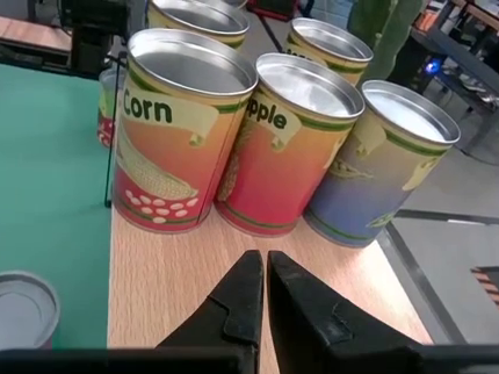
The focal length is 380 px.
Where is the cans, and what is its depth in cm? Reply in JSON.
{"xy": [180, 128], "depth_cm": 18.4}
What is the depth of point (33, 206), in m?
0.39
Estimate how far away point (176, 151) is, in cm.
19.4
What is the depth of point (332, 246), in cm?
27.0
